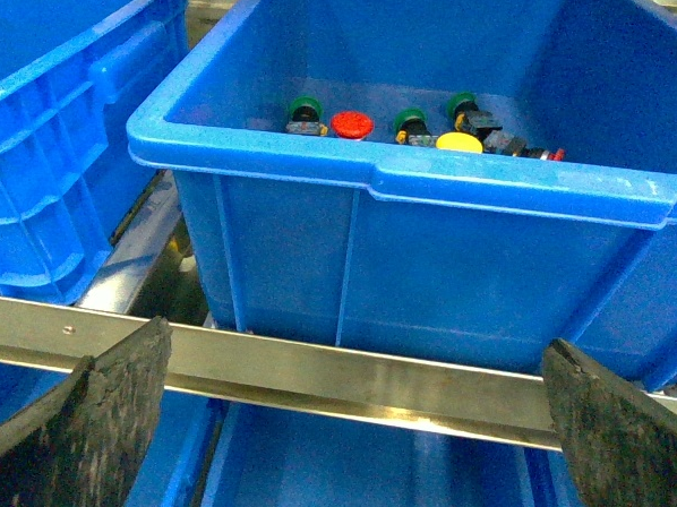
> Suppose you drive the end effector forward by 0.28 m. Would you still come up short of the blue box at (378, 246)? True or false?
False.
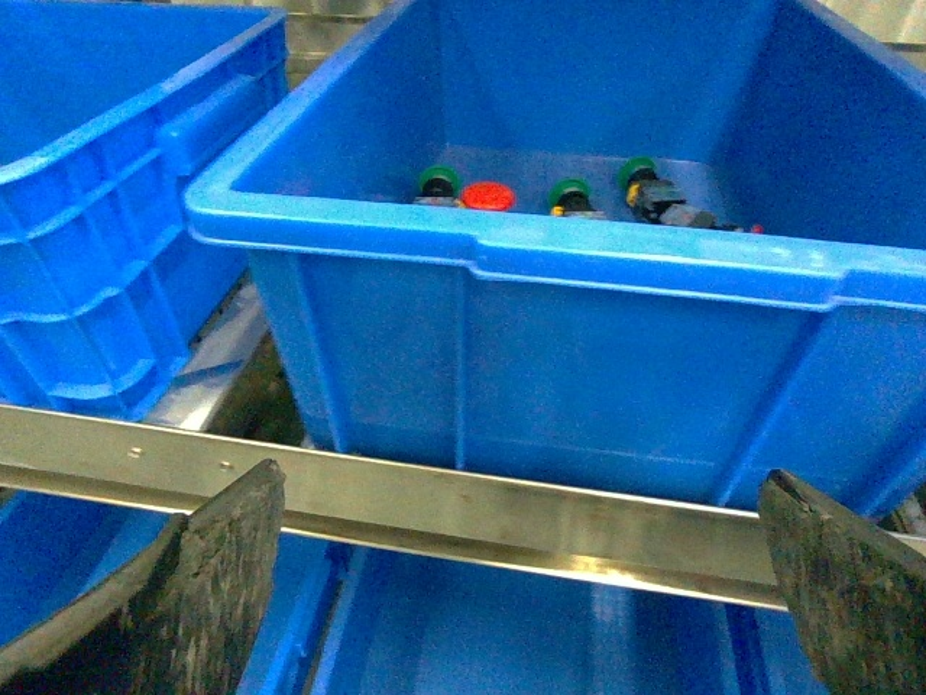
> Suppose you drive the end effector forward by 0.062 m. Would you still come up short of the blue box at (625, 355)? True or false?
True.
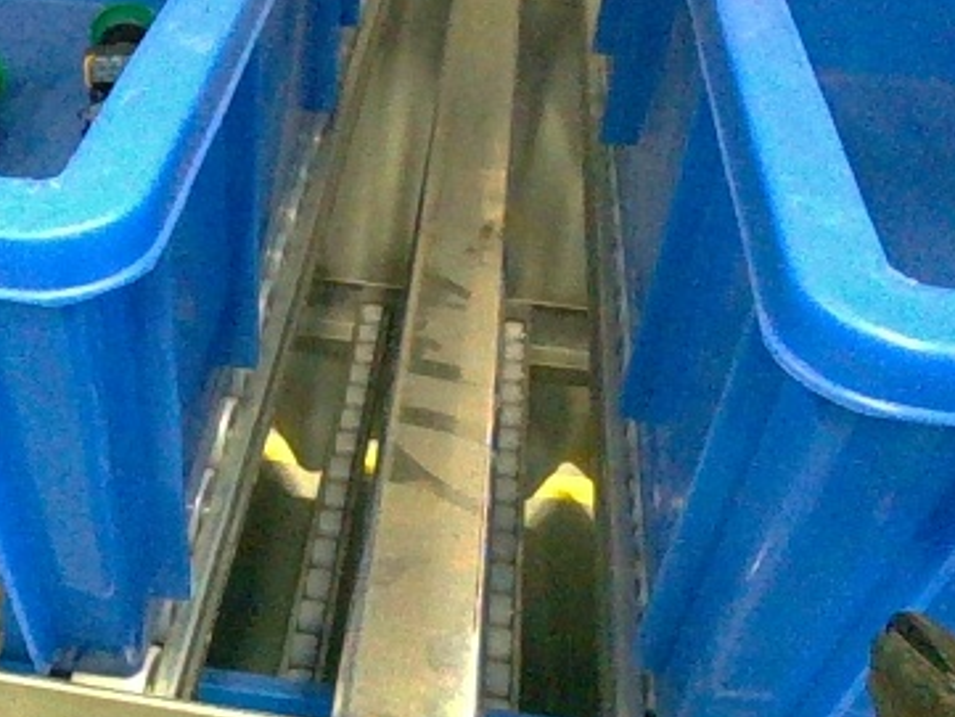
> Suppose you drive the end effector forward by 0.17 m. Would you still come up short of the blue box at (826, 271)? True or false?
False.
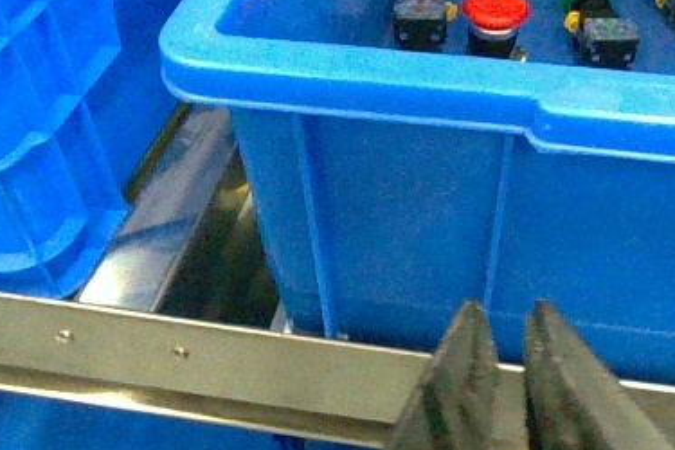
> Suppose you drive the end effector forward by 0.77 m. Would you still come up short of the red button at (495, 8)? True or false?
False.
